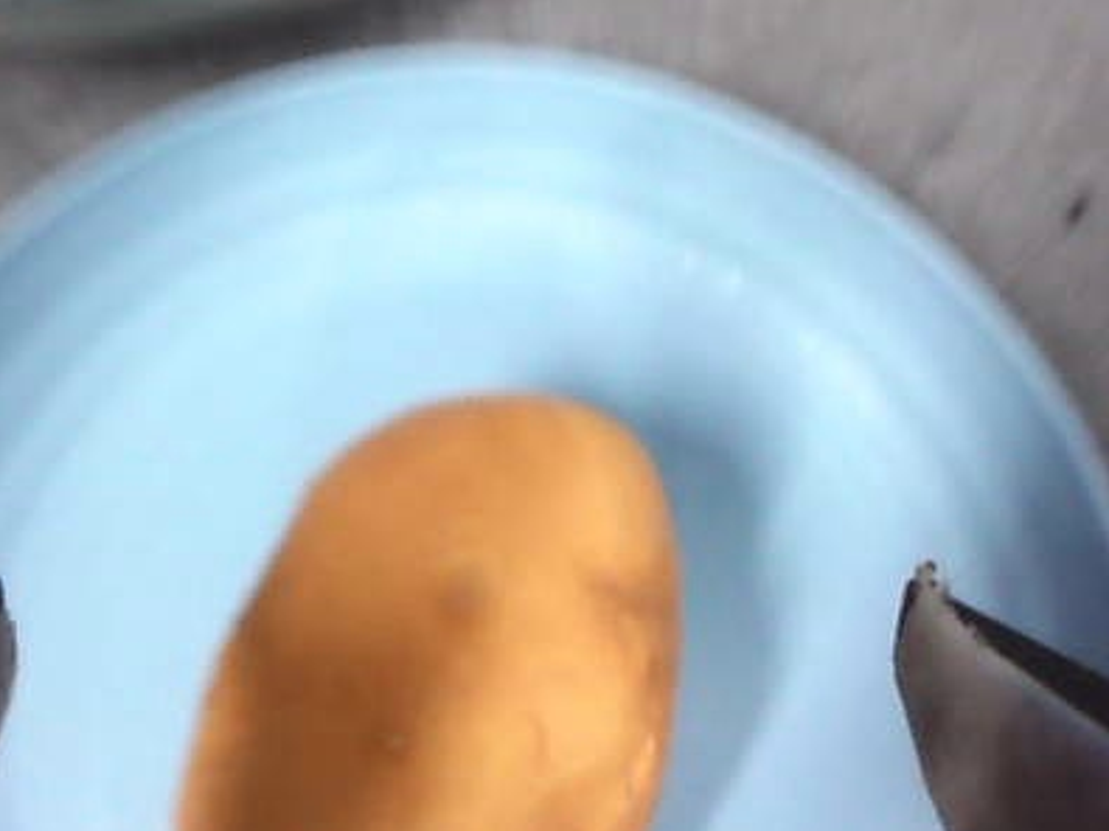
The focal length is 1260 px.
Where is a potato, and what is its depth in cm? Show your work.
Position in the image: (433, 736)
Edge pixels: (217, 674), (659, 784)
Size in pixels = √((659 - 217)² + (784 - 674)²) = 455 px
Actual size ≈ 5.6 cm
Distance = focal length · actual size / size in pixels = 1260 · 5.6 / 455 = 15.5 cm
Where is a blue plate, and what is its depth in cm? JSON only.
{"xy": [335, 245], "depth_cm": 21.6}
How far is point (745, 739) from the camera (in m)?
0.192
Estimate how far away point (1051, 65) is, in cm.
21.8
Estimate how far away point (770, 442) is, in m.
0.202
